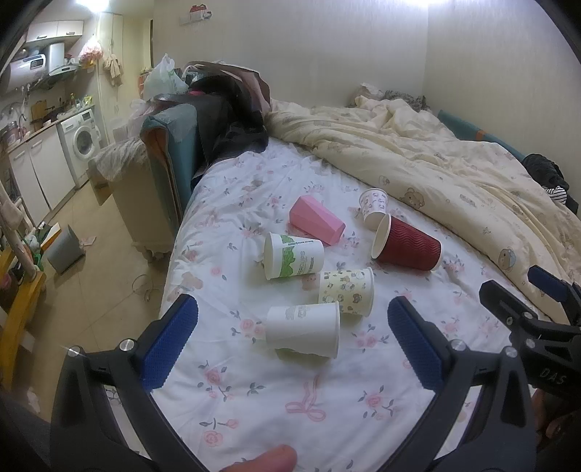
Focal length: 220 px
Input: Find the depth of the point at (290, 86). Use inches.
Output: 53 inches
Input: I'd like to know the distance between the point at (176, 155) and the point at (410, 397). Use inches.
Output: 24 inches
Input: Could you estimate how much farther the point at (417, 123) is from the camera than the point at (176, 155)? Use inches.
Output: 20 inches
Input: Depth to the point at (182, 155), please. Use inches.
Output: 17 inches
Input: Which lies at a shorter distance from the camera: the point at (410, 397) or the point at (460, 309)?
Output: the point at (410, 397)
